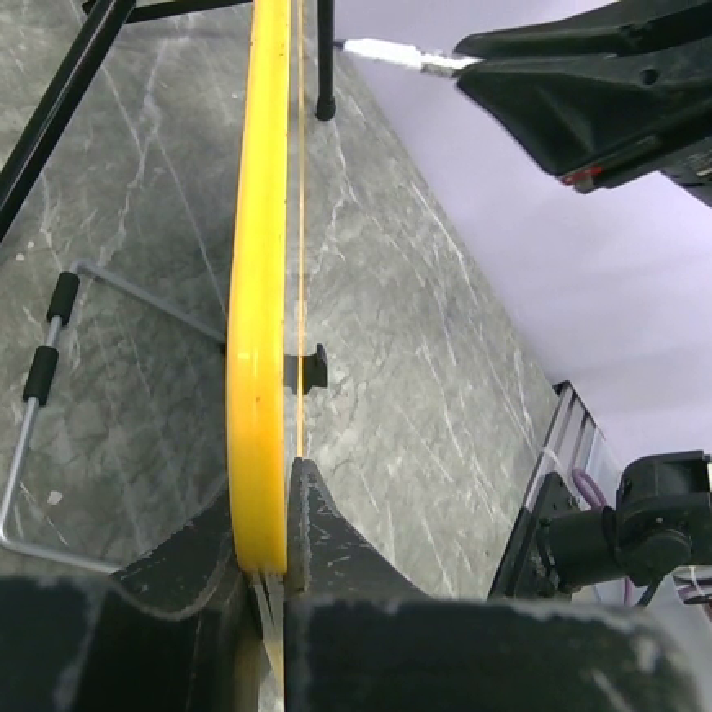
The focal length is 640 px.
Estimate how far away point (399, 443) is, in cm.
48.5
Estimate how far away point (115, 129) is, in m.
0.395
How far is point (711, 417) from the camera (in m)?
0.743
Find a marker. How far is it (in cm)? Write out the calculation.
Location: (402, 56)
Opposite edges: (335, 43), (463, 68)
Size in the image = √((463 − 335)² + (68 − 43)²) = 130 px
Physical size ≈ 5.9 cm
Distance = focal length × physical size / size in the image = 640 × 5.9 / 130 = 29.0 cm
